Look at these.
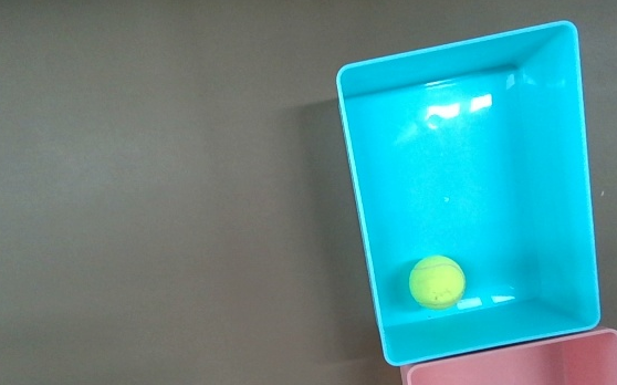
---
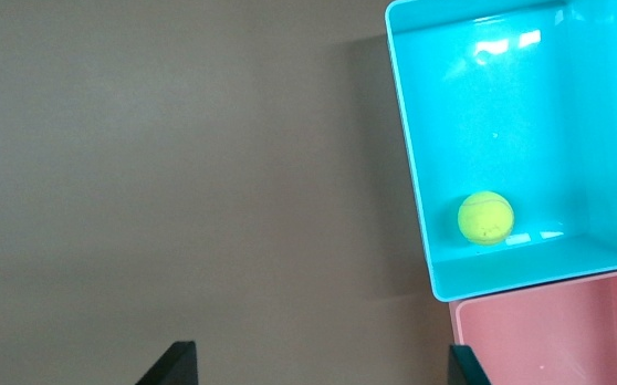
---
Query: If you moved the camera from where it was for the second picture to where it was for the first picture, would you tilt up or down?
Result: Up.
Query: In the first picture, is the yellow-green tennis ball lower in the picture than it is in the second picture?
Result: Yes.
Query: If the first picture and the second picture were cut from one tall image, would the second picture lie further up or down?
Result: Down.
